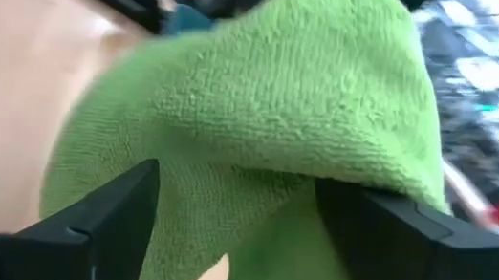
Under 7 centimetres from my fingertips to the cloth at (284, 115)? yes
